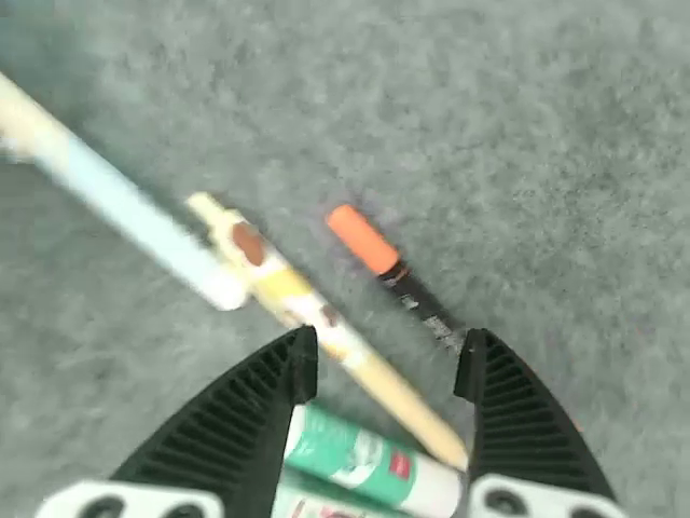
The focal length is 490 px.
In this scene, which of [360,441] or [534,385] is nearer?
[534,385]

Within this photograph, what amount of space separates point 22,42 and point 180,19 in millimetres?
47

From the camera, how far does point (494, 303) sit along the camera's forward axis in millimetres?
195

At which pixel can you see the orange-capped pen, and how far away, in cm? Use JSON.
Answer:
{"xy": [372, 248], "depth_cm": 18.0}

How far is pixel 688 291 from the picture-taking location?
20.9 cm

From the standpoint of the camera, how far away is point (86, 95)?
0.15m

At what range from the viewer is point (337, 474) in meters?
0.18

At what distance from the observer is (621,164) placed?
189 millimetres

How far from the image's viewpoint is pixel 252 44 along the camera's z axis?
0.510 ft

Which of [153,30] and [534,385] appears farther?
[153,30]

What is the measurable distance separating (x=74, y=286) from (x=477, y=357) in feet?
0.43

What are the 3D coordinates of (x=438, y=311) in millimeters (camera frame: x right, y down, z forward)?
(39, 23, 192)

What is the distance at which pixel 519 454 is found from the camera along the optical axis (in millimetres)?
84

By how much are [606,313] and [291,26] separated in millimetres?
167

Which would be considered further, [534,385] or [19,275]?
[19,275]

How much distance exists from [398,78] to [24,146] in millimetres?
121

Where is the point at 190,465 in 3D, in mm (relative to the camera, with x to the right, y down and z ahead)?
(-25, 36, 83)

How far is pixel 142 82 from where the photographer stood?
153 mm

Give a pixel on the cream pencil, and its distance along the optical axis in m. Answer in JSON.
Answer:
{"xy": [314, 308], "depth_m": 0.179}

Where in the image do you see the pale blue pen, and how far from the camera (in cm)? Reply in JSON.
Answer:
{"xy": [120, 206], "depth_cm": 16.0}
